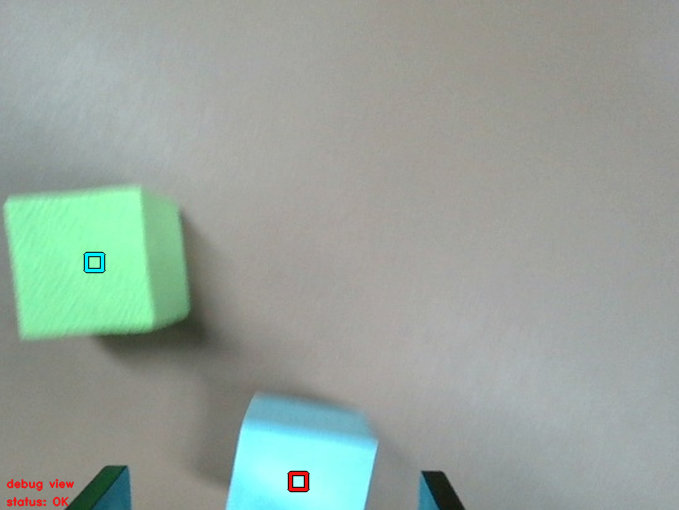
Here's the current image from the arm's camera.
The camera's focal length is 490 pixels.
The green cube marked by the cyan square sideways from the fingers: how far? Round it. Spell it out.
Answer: left eight centimetres
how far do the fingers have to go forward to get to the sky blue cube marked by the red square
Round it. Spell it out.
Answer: five centimetres
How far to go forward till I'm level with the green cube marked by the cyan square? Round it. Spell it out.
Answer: five centimetres
